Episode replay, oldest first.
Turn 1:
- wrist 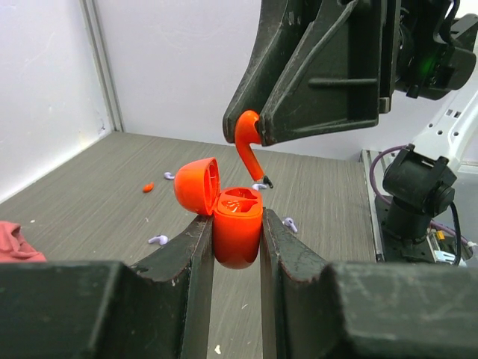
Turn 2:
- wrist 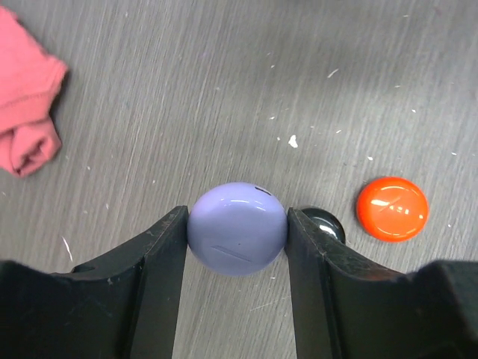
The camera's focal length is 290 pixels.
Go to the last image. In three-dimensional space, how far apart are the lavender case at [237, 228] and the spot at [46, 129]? 23.9 centimetres
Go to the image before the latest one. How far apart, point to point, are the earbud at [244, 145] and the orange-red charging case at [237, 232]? 3.9 centimetres
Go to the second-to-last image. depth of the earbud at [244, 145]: 13.0 centimetres
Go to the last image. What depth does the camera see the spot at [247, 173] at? 25.4 centimetres
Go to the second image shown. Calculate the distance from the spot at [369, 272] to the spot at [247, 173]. 18.7 centimetres
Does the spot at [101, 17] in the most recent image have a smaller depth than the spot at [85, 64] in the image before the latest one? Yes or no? yes
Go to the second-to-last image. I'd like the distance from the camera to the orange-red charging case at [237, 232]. 11.6 centimetres
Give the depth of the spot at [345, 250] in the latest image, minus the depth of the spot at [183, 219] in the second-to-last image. -44.3 centimetres
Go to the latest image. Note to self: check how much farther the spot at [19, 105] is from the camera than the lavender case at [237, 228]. 13.1 centimetres
